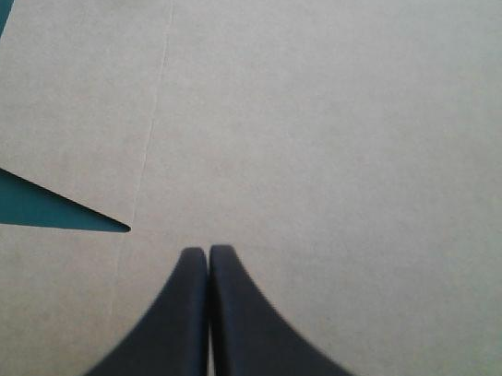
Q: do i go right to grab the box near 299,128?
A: yep
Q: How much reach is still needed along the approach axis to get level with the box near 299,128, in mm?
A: Approx. 142 mm.
